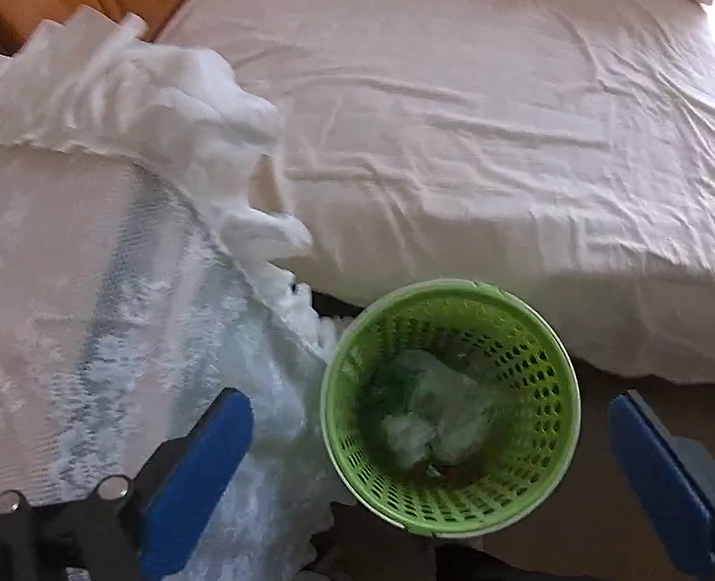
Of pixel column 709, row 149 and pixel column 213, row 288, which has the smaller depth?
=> Pixel column 213, row 288
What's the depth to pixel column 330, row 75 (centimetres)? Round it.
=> Roughly 60 centimetres
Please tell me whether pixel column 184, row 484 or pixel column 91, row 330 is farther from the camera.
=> Pixel column 91, row 330
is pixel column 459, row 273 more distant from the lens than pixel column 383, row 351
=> No
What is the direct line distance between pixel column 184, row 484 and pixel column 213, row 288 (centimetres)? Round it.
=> Roughly 19 centimetres
